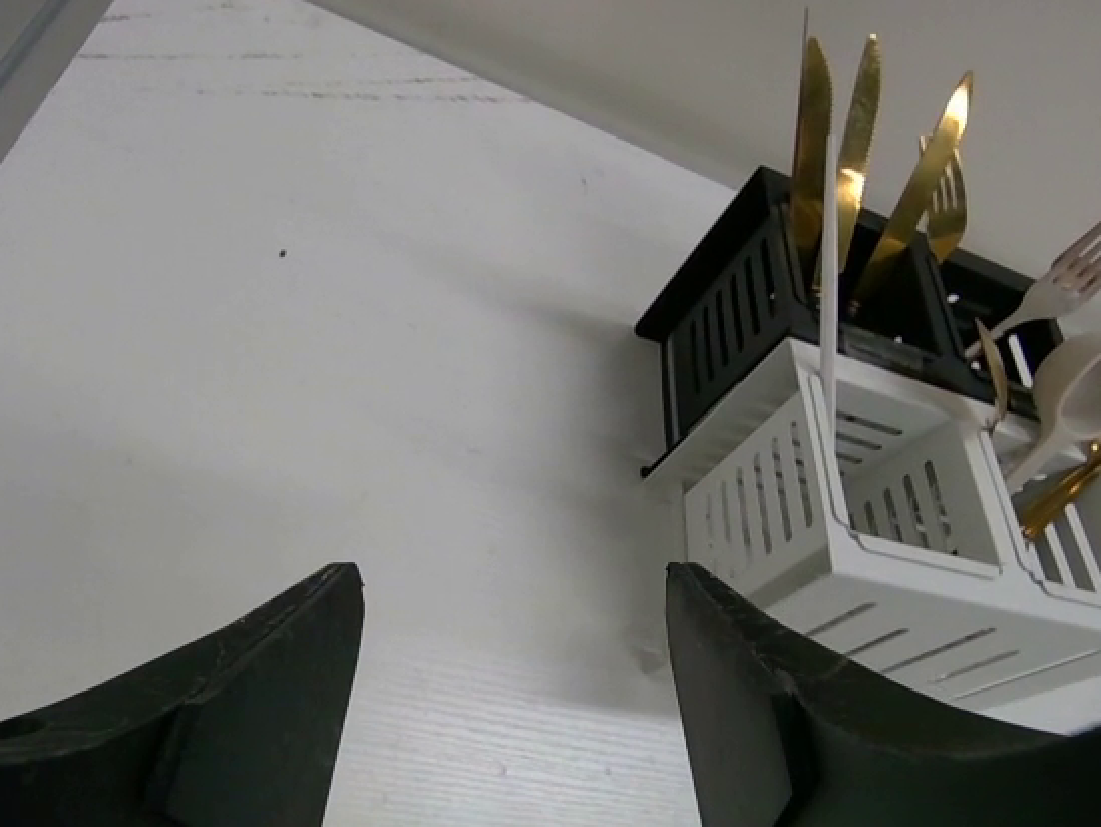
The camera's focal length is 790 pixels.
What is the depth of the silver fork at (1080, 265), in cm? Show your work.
Physical span ≈ 2.7 cm
Endpoints: (1065, 250), (1100, 285)
Apparent span = sqrt((1100 - 1065)^2 + (285 - 250)^2) = 49 px
Depth = focal length * physical span / apparent span = 790 * 2.7 / 49 = 43.5 cm
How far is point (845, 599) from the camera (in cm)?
29.0
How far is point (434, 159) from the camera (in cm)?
48.0
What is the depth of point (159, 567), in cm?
31.0
